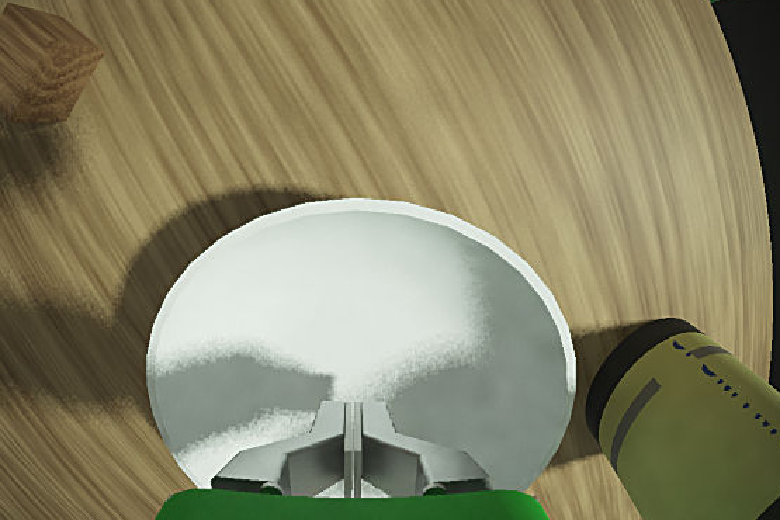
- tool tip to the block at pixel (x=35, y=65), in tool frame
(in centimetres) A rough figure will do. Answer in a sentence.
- Go 10 centimetres left, 12 centimetres up and 2 centimetres back.
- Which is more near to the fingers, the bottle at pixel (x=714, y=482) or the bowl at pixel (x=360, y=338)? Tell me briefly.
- closer: the bowl
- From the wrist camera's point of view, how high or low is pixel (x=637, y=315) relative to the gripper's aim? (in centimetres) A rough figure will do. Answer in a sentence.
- You need 3 centimetres up.
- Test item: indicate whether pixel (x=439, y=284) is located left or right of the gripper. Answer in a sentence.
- It's right for pixel (x=439, y=284).
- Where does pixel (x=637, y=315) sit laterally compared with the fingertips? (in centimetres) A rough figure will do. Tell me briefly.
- Estimate: 12 centimetres right.
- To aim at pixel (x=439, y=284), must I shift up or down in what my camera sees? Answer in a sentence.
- Move the hand up.
